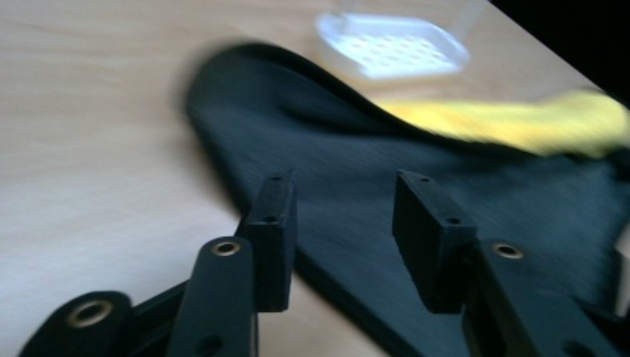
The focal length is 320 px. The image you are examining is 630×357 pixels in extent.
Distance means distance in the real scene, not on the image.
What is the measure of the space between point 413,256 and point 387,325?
0.286 ft

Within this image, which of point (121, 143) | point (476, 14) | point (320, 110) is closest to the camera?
point (121, 143)

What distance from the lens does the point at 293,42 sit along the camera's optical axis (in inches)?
10.95

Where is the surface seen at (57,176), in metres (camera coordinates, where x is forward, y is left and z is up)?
(0.148, 0.119, 0.001)

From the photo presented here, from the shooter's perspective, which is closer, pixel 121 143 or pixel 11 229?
pixel 11 229

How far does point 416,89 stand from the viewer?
29.6 centimetres

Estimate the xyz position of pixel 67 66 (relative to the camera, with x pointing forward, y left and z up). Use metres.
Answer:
(0.186, 0.144, 0.066)

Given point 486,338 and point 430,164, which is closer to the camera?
point 486,338

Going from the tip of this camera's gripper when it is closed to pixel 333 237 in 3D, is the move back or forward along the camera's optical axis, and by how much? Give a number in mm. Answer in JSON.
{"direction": "forward", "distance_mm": 62}

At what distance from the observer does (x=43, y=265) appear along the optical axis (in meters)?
0.126

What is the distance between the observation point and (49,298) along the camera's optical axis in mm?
121

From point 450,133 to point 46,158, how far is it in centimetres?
25.8

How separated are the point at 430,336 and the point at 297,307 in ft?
0.226

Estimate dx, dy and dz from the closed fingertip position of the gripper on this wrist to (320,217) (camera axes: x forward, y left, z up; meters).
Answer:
(0.066, 0.007, -0.014)

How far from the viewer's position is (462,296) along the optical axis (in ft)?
0.244

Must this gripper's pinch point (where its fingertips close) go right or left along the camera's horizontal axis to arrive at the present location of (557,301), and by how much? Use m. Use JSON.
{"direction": "right", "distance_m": 0.030}

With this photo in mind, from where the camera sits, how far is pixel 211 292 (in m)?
0.055

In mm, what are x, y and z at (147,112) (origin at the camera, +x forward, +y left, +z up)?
(185, 97, 38)

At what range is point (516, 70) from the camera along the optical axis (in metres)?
0.408

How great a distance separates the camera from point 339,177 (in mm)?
200

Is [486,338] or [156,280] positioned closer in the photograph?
[486,338]

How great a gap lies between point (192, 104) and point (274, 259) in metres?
0.155

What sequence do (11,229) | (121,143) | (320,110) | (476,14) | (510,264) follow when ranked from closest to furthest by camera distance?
(510,264)
(11,229)
(121,143)
(320,110)
(476,14)

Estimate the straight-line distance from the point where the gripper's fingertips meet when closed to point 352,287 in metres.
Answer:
0.068

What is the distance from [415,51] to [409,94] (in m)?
0.060

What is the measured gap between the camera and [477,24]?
1.533ft

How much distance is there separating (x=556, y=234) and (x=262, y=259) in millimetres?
250
